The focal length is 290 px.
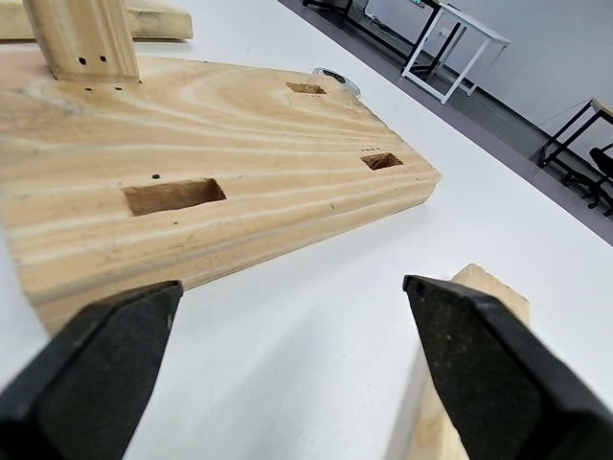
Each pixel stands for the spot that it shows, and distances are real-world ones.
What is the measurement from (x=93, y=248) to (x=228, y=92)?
0.451ft

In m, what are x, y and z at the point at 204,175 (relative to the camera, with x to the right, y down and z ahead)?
(-0.044, -0.035, 0.132)

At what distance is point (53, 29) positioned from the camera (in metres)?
0.124

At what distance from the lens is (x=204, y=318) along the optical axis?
0.401 feet

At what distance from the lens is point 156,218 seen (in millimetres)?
110

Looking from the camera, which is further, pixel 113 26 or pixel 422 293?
pixel 113 26

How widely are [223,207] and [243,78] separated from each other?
5.24 inches

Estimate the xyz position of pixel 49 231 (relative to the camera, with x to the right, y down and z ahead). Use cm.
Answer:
(-8.1, -0.7, 9.3)

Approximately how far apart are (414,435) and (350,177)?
0.135m

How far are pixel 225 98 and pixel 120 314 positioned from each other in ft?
0.520

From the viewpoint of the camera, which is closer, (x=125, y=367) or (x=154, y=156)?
(x=125, y=367)

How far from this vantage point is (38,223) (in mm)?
93

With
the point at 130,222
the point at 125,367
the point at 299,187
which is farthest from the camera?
the point at 299,187

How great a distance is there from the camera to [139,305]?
0.245 feet

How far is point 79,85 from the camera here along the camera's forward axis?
0.140 meters

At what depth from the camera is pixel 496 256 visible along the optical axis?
0.772 ft

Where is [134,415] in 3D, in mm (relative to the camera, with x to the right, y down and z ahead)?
(-41, 40, 71)

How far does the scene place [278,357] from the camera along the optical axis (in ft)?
0.403

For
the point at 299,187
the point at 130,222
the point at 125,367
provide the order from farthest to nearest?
the point at 299,187, the point at 130,222, the point at 125,367

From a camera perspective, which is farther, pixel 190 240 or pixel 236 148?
pixel 236 148

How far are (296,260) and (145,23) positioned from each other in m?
0.255

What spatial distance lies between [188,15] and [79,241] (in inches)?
10.94

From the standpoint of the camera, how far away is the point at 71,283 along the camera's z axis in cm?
8.7
